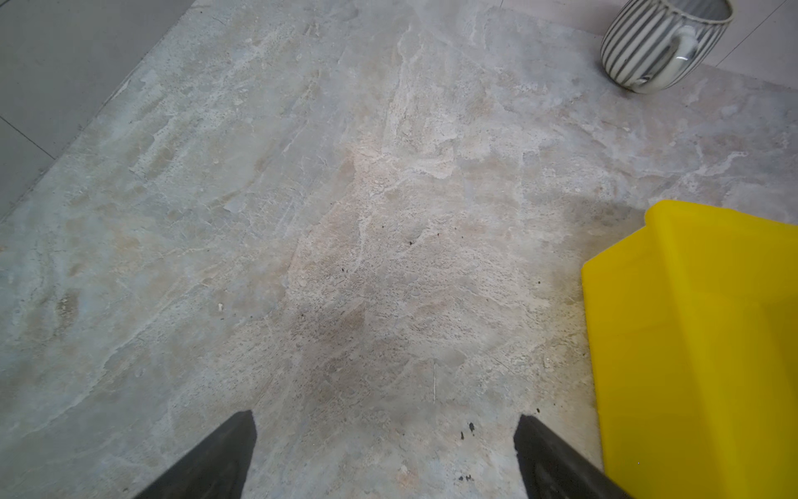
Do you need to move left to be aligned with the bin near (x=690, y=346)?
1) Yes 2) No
2)
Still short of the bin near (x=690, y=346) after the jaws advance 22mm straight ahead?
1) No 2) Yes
2)
